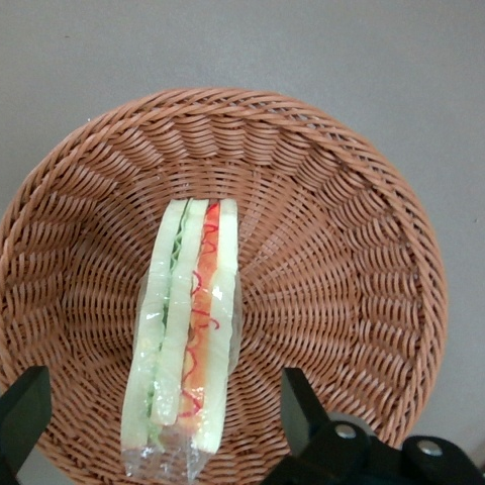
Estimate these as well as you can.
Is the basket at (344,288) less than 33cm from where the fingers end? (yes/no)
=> Yes.
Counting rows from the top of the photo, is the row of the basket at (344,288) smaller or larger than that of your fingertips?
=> Smaller.
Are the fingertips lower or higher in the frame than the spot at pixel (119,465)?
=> Higher.
